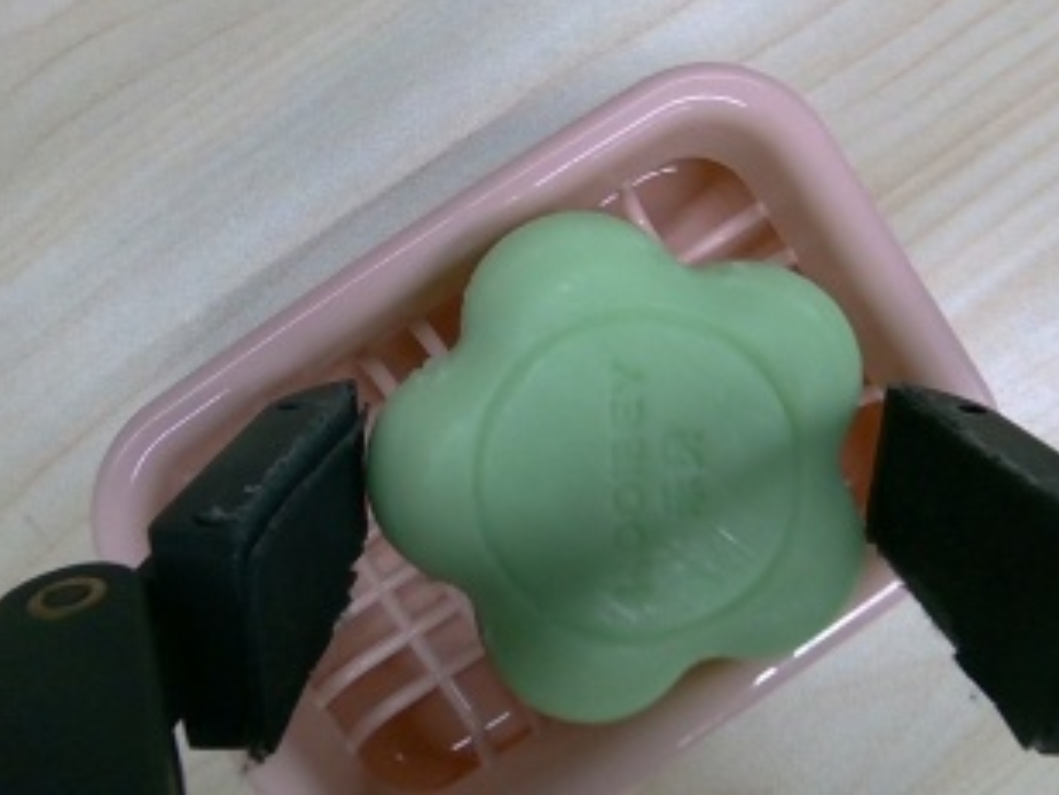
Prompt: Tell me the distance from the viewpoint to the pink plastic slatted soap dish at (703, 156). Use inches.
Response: 4.5 inches

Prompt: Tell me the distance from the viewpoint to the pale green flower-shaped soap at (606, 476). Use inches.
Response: 3.5 inches

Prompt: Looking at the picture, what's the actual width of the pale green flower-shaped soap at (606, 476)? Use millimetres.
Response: 57 millimetres

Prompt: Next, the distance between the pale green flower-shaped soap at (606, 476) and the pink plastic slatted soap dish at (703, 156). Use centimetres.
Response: 5.6 centimetres

